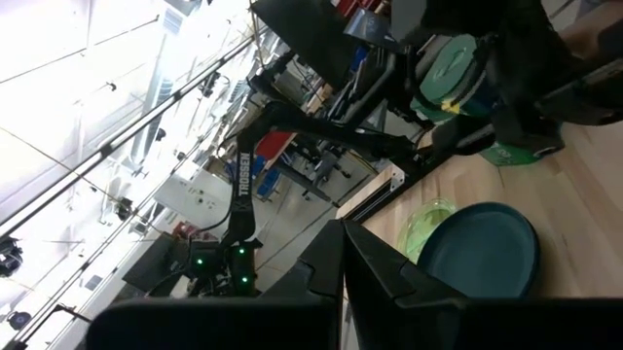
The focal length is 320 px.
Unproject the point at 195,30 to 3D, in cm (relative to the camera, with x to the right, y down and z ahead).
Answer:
(-158.0, -195.4, 414.8)

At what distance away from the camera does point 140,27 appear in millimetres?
3831

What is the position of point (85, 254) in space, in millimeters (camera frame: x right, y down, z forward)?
(-2822, 940, 3840)

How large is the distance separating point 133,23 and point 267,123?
4.094m

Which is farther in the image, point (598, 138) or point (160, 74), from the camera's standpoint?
point (160, 74)

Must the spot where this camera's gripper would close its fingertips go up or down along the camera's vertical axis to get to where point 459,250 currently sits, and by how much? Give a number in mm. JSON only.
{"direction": "down", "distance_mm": 96}

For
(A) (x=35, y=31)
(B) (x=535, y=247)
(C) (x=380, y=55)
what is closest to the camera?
(B) (x=535, y=247)

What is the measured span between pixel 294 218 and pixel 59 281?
9.446 ft

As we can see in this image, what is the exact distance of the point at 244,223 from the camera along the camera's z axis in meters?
0.657

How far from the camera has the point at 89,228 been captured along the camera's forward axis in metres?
3.969

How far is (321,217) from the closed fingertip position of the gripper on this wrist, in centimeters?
366.3

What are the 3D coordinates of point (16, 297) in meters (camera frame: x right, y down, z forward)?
(-3.195, 1.287, 3.350)

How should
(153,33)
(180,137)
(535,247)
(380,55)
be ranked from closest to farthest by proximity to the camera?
(535,247) → (380,55) → (153,33) → (180,137)

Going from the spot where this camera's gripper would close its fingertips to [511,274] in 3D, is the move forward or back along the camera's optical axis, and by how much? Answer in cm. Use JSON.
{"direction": "forward", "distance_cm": 29.3}

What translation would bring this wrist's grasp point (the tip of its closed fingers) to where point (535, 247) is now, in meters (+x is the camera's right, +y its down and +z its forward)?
(0.256, 0.065, 0.266)

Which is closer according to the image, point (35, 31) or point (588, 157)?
point (588, 157)

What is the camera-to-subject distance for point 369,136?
0.739m

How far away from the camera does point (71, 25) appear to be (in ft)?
9.955

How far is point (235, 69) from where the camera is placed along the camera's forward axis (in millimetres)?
4627

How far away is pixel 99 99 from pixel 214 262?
12.938 feet

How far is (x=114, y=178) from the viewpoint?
167.70 inches

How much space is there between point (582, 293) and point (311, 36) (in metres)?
1.101

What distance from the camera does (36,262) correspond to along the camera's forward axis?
3.541 m

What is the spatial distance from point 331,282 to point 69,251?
4.824 meters

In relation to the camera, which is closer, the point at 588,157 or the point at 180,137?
the point at 588,157

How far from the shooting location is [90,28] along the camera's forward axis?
3223 mm

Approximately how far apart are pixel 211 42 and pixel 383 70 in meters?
3.922
